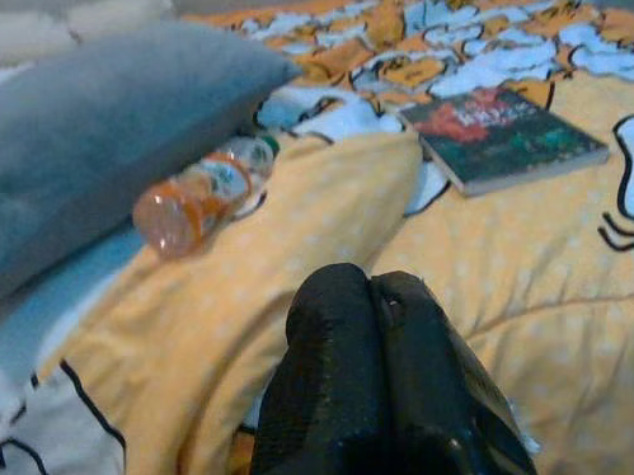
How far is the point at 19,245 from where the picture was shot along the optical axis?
42.6cm

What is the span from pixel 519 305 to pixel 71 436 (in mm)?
353

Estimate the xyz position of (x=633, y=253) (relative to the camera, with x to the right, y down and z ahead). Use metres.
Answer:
(0.239, 0.012, 0.386)

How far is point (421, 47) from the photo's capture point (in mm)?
882

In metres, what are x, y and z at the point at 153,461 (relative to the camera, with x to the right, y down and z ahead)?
(-0.111, 0.152, 0.347)

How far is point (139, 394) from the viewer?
1.265 feet

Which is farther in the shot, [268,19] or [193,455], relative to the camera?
[268,19]

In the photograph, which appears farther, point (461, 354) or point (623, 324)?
point (623, 324)

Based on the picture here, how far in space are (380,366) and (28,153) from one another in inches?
17.72

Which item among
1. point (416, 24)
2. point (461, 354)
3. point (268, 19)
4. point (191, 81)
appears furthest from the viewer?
point (268, 19)

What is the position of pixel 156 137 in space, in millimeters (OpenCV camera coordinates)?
(-153, -95, 500)

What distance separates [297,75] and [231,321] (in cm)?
33.5

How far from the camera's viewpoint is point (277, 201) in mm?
430

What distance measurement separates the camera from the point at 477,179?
0.477m

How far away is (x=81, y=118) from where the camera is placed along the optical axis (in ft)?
1.510

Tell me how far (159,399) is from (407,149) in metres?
0.319

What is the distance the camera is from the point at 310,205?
42.2cm

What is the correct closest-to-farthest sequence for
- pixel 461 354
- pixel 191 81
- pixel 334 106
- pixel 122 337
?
pixel 461 354, pixel 122 337, pixel 191 81, pixel 334 106

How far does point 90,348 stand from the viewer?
40.5 centimetres

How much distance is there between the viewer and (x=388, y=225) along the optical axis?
17.42 inches

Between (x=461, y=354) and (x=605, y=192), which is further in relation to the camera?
(x=605, y=192)

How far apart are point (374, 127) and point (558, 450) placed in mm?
348

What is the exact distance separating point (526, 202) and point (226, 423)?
0.303 metres
